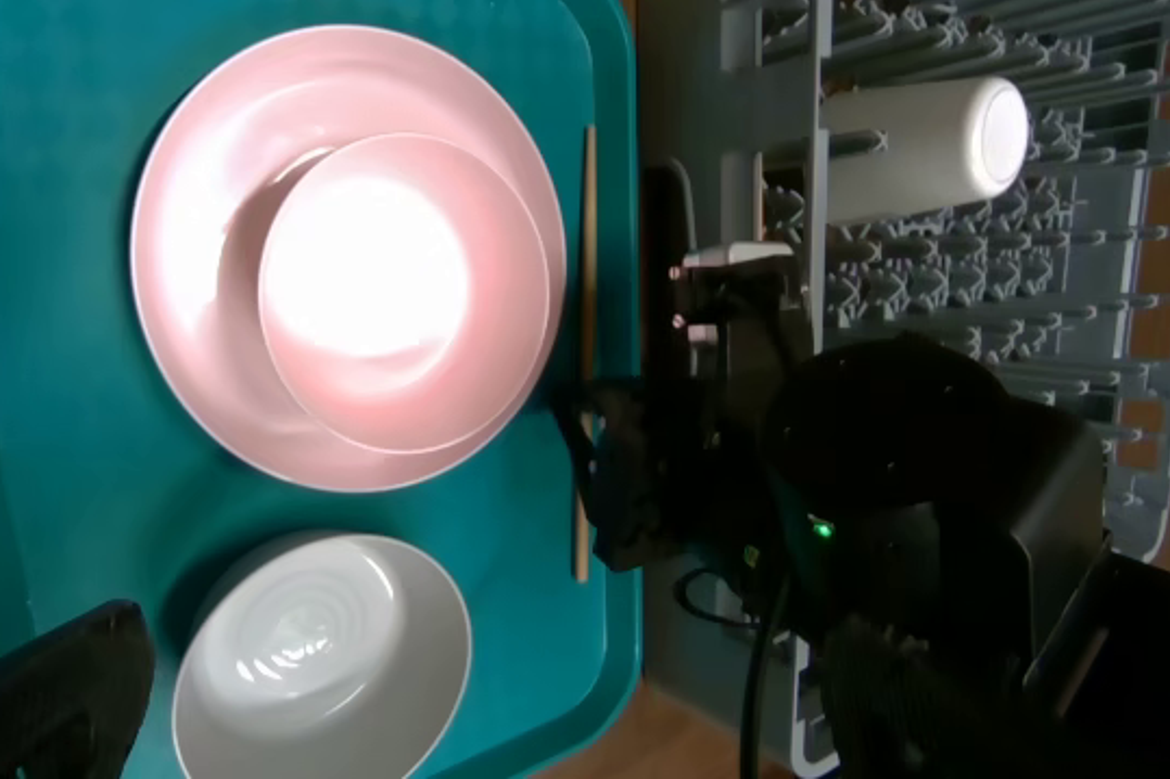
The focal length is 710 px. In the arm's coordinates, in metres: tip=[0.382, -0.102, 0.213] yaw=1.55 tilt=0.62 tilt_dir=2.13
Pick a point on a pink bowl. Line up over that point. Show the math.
Pink bowl: pixel (404, 283)
Going straight down, the gripper lands at: (216, 418)
Gap right in the picture ≈ 0.083 m
Gap up in the picture ≈ 0.052 m
Picture right, in the arm's axes = (cos(yaw), sin(yaw)) = (cos(1.55), sin(1.55)) = (0.021, 1.000)
Picture up, in the arm's axes = (-sin(yaw), cos(yaw)) = (-1.000, 0.021)
Move = gap right * picture right + gap up * picture up = 0.083 * (0.021, 1.000) + 0.052 * (-1.000, 0.021) = (-0.050, 0.084) m
New position = tip + move = (0.382, -0.102) + (-0.050, 0.084) = (0.332, -0.018) m
Distance to move = sqrt((-0.050)^2 + 0.084^2) = 0.098 m
Lined up before the move (within 0.02 m)? 0.098 >= 0.02, so no
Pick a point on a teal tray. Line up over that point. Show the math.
Teal tray: pixel (27, 87)
Going straight down, the gripper lands at: (216, 418)
Gap right in the picture ≈ -0.054 m
Gap up in the picture ≈ 0.115 m
Picture right, in the arm's axes = (cos(yaw), sin(yaw)) = (cos(1.55), sin(1.55)) = (0.021, 1.000)
Picture up, in the arm's axes = (-sin(yaw), cos(yaw)) = (-1.000, 0.021)
Move = gap right * picture right + gap up * picture up = -0.054 * (0.021, 1.000) + 0.115 * (-1.000, 0.021) = (-0.116, -0.052) m
New position = tip + move = (0.382, -0.102) + (-0.116, -0.052) = (0.266, -0.154) m
Distance to move = sqrt((-0.116)^2 + (-0.052)^2) = 0.127 m
Lined up before the move (within 0.02 m)? 0.127 >= 0.02, so no
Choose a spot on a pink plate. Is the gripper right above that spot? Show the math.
Pink plate: pixel (331, 85)
Going straight down, the gripper lands at: (216, 418)
Gap right in the picture ≈ 0.049 m
Gap up in the picture ≈ 0.129 m
Picture right, in the arm's axes = (cos(yaw), sin(yaw)) = (cos(1.55), sin(1.55)) = (0.021, 1.000)
Picture up, in the arm's axes = (-sin(yaw), cos(yaw)) = (-1.000, 0.021)
Move = gap right * picture right + gap up * picture up = 0.049 * (0.021, 1.000) + 0.129 * (-1.000, 0.021) = (-0.128, 0.052) m
New position = tip + move = (0.382, -0.102) + (-0.128, 0.052) = (0.254, -0.050) m
Distance to move = sqrt((-0.128)^2 + 0.052^2) = 0.138 m
Lined up (within 0.02 m)? 0.138 >= 0.02, so no
